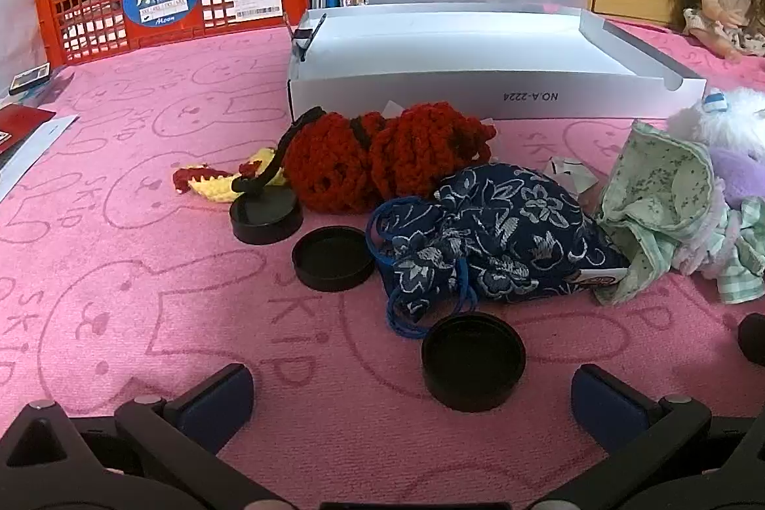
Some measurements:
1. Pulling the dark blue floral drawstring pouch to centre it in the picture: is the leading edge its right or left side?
left
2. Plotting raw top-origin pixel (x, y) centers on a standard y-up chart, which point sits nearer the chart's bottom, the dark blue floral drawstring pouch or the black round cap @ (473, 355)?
the dark blue floral drawstring pouch
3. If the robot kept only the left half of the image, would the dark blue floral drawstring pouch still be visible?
no
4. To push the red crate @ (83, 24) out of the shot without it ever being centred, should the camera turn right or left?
right
